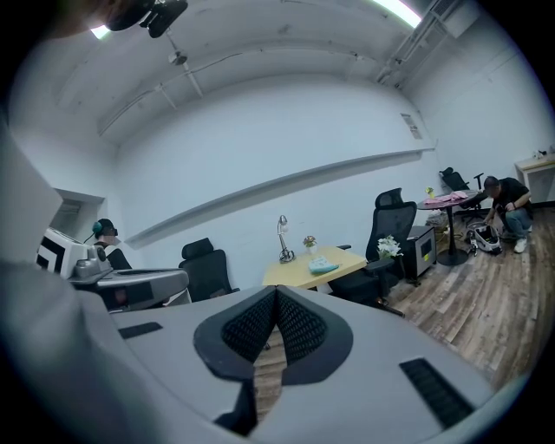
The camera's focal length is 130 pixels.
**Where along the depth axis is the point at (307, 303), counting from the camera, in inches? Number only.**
3.0

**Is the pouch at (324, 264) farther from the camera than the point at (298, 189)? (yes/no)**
no

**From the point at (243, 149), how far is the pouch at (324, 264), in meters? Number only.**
1.333

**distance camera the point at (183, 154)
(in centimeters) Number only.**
126.5

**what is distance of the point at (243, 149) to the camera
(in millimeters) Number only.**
1282

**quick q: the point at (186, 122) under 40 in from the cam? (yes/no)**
no

